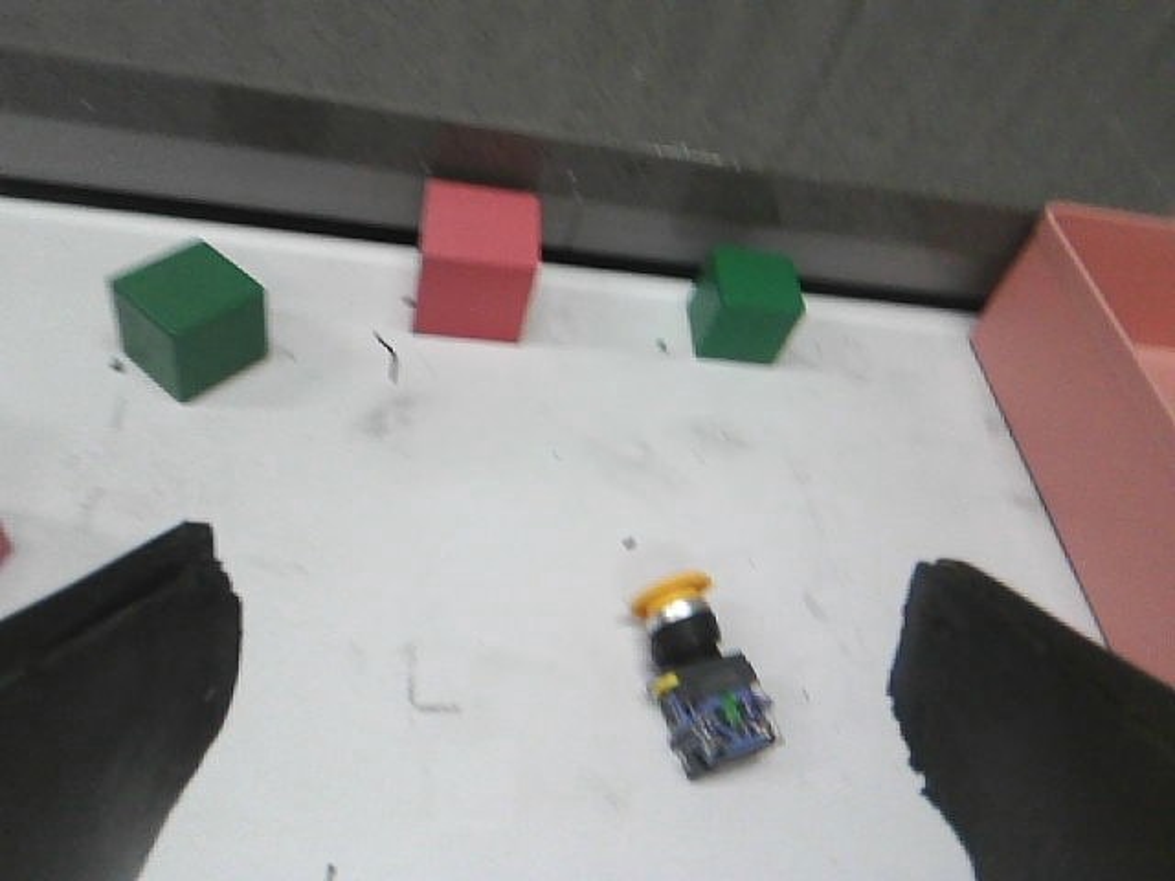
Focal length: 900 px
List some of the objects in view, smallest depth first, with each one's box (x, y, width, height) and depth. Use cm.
- green cube: [110, 242, 158, 160]; 39.3 cm
- red block: [415, 180, 127, 161]; 45.0 cm
- pink box: [973, 204, 202, 481]; 47.9 cm
- green cube: [688, 246, 116, 117]; 48.4 cm

